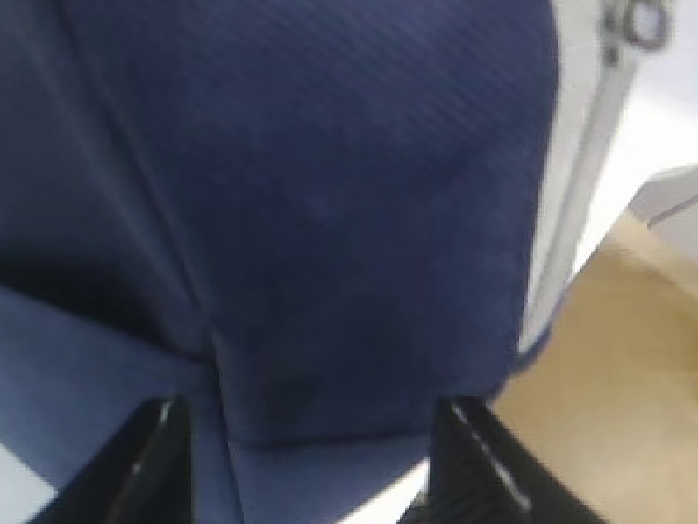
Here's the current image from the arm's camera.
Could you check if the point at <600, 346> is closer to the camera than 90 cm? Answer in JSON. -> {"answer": false}
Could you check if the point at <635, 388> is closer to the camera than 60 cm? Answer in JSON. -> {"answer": false}
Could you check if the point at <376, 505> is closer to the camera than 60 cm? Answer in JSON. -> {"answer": true}
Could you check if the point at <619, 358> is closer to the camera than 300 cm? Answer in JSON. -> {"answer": true}
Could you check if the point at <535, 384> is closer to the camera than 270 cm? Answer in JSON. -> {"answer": true}
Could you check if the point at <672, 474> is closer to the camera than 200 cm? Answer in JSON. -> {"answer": true}
